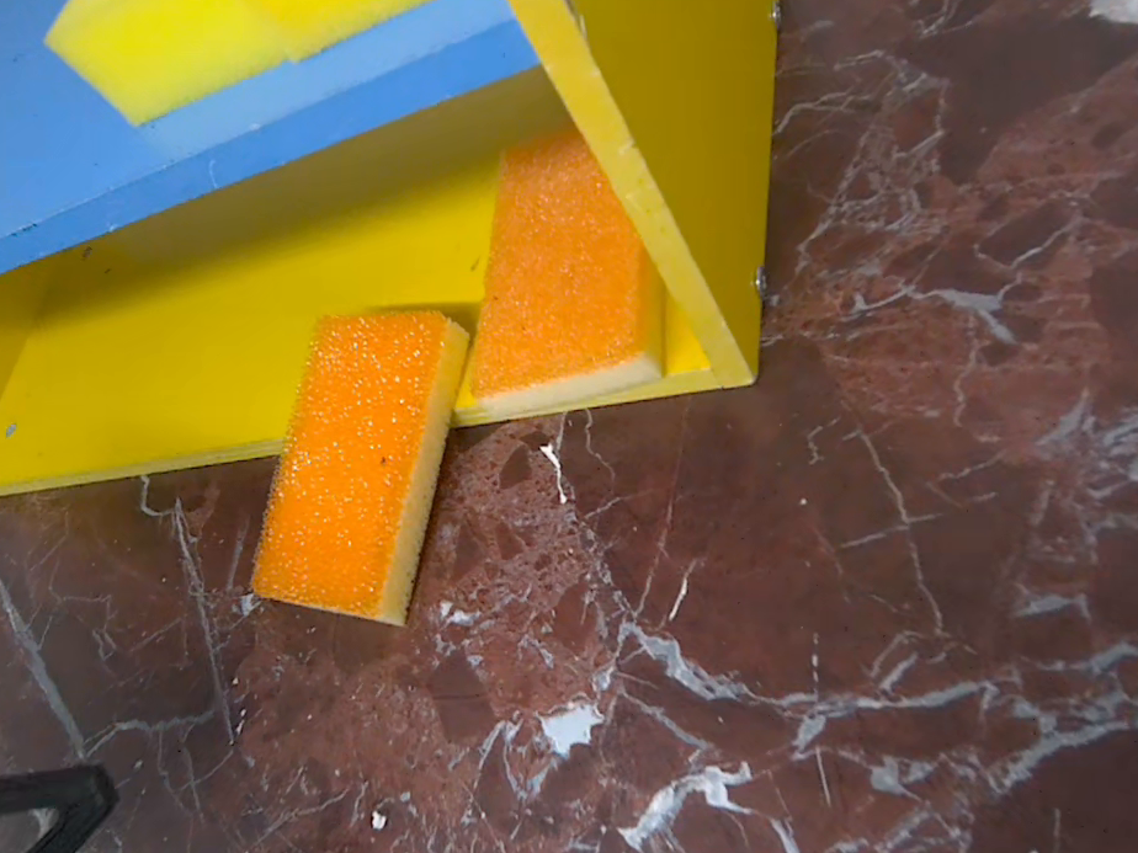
<question>Moving the skewed orange-topped sponge at (379, 377) toward the pale yellow sponge at (158, 28): is that a move to the left or to the right in this view?</question>
<answer>left</answer>
<question>Is the skewed orange-topped sponge at (379, 377) supposed to come closer to the camera or go farther from the camera to get to the pale yellow sponge at (158, 28)?</question>
<answer>closer</answer>
<question>To get to the skewed orange-topped sponge at (379, 377), what vertical direction in the photo does the pale yellow sponge at (158, 28) need to move in?</question>
<answer>down</answer>
